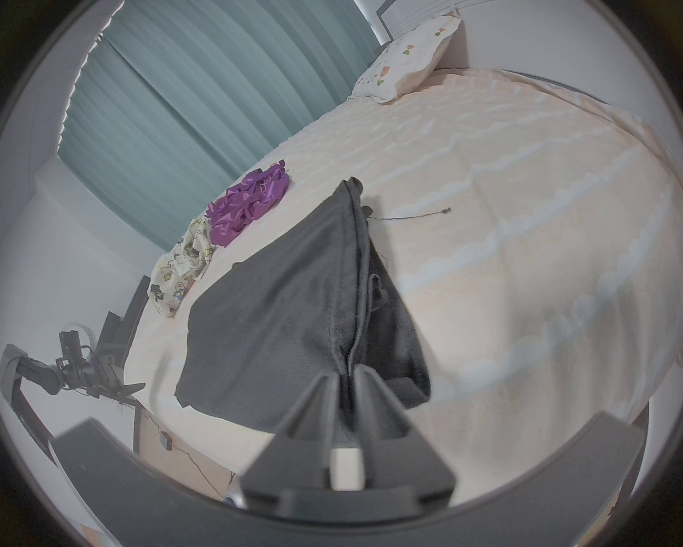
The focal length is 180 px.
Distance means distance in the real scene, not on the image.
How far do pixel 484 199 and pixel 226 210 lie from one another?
1.583ft

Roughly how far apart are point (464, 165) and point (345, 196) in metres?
0.14

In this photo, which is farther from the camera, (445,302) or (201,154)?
(201,154)

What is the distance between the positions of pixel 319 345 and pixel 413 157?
249mm

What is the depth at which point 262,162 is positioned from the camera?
0.91 metres

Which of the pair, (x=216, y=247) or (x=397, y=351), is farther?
(x=216, y=247)

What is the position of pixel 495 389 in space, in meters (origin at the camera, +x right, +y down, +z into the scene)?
(0.084, 0.062, 0.071)

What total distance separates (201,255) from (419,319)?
517 millimetres

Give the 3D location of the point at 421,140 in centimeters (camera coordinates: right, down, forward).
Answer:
(12.0, -19.9, 22.6)

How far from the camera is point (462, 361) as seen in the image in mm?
88

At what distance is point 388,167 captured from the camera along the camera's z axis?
22.7 centimetres

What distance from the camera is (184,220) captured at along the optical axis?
67.45 inches

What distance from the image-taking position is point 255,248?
0.982 feet

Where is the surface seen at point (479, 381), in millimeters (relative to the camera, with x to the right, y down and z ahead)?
(76, 59, 77)

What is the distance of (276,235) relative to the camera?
0.28 meters

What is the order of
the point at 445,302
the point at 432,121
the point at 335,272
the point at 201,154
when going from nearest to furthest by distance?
the point at 445,302
the point at 335,272
the point at 432,121
the point at 201,154

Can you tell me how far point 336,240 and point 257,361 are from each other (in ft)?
0.40

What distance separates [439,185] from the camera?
0.538 ft

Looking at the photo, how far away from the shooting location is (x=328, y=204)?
18.9 centimetres

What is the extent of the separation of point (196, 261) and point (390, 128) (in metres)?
0.56

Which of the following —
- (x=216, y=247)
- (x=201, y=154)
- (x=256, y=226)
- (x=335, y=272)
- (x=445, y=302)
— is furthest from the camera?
(x=201, y=154)

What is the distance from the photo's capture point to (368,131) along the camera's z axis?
1.133ft

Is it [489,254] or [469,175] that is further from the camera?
[469,175]
